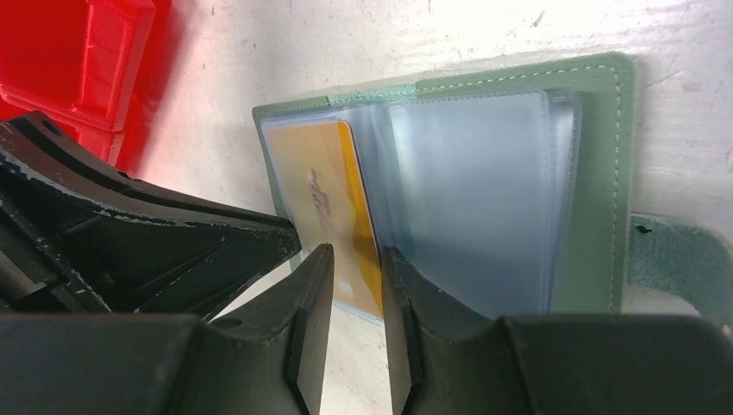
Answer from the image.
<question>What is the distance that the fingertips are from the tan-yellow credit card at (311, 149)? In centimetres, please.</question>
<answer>4.6</answer>
